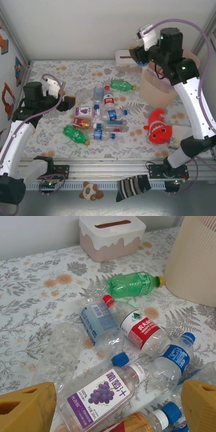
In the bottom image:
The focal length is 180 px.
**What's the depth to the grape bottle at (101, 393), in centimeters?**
29.3

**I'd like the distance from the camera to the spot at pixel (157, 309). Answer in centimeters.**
47.7

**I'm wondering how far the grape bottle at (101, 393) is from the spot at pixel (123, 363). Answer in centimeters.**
7.4

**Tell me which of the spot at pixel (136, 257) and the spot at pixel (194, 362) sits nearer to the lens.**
spot at pixel (194, 362)

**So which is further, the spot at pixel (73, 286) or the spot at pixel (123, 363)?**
spot at pixel (73, 286)

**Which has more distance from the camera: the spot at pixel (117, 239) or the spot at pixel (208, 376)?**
spot at pixel (117, 239)

